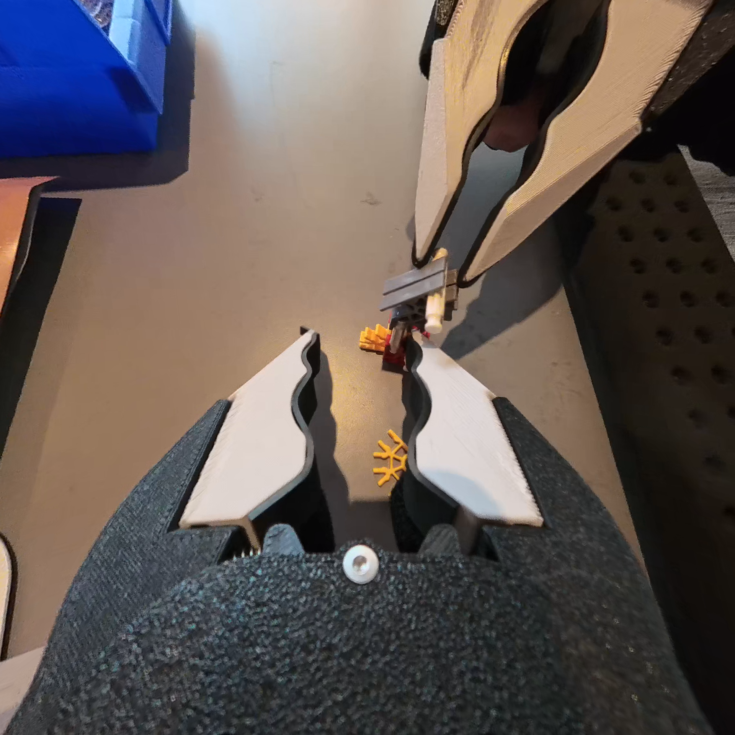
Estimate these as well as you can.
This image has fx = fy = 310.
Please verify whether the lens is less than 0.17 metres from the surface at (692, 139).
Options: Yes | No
No
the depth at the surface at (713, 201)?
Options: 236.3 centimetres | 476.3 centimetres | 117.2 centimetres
117.2 centimetres
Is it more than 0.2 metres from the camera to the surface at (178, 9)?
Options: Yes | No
Yes
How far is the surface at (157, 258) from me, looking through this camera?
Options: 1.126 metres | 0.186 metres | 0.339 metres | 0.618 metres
0.186 metres
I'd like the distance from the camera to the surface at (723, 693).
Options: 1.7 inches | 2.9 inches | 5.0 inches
5.0 inches
